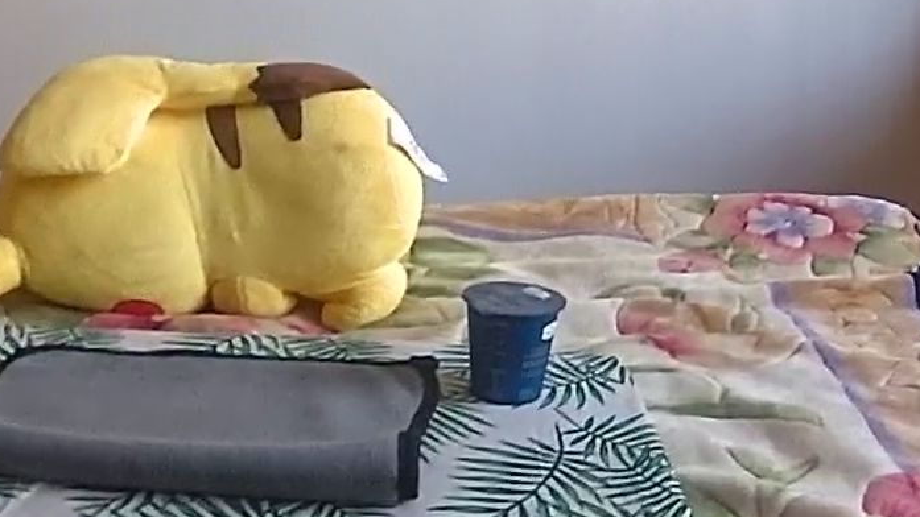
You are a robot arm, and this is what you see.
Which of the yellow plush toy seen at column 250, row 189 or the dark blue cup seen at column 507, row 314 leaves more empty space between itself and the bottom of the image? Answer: the yellow plush toy
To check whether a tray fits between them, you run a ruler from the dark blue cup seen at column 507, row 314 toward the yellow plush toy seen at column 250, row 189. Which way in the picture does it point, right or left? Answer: left
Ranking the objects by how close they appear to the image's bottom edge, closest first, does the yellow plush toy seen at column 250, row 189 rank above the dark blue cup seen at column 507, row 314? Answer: no
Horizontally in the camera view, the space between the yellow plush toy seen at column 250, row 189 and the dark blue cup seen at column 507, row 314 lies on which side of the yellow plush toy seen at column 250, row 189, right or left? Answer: right
